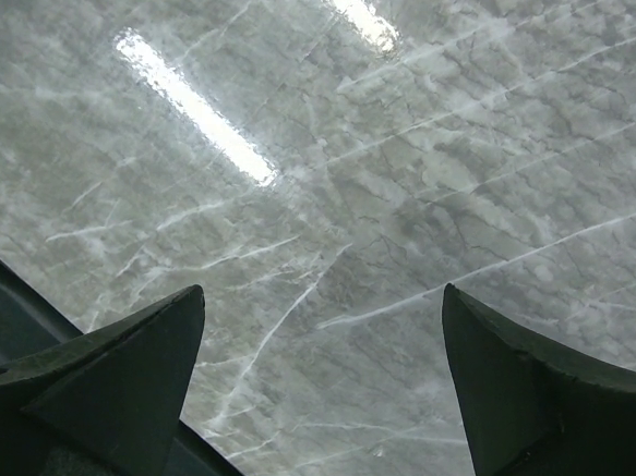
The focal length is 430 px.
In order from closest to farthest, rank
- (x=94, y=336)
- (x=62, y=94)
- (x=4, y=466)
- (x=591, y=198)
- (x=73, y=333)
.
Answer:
(x=4, y=466) → (x=94, y=336) → (x=591, y=198) → (x=62, y=94) → (x=73, y=333)

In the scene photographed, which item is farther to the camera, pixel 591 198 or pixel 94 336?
pixel 591 198

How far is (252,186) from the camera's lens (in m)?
0.21

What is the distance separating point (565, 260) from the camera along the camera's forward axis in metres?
0.20

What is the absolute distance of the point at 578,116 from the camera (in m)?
0.18

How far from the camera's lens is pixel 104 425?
0.09 m

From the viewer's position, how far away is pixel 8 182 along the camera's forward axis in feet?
0.76

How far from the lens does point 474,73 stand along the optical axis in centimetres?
18.5

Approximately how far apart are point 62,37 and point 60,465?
206 millimetres

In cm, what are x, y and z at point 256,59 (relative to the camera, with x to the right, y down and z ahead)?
(-2.8, -8.2, 19.8)

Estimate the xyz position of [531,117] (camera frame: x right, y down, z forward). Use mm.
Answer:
(95, -54, 186)

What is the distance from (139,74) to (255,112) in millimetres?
59

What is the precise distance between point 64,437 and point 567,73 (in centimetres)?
21.2

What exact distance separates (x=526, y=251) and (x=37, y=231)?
0.26 meters

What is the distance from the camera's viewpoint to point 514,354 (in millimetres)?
86

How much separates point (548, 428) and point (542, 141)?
152 millimetres

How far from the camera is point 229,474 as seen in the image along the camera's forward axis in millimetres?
258

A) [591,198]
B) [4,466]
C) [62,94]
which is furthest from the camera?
[62,94]

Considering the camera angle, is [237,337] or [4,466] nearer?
[4,466]

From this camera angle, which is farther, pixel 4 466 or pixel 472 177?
pixel 472 177

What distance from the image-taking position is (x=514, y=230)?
199 millimetres

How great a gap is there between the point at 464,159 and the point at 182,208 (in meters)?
0.14

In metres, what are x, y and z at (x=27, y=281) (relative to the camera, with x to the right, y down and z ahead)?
(-0.163, 0.025, 0.246)
